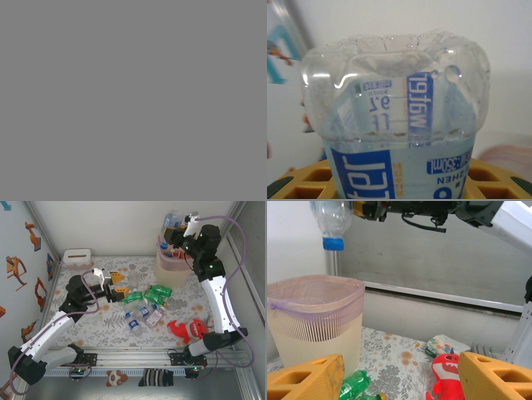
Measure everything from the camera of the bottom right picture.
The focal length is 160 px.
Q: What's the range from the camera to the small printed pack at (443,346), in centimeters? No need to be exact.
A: 65 centimeters.
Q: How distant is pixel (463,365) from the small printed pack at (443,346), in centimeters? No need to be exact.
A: 60 centimeters.
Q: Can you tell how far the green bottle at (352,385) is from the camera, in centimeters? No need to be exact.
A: 45 centimeters.
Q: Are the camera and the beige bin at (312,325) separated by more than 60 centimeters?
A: No.
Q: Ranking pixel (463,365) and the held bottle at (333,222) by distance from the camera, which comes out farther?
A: The held bottle at (333,222).
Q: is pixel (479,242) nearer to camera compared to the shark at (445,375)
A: No.
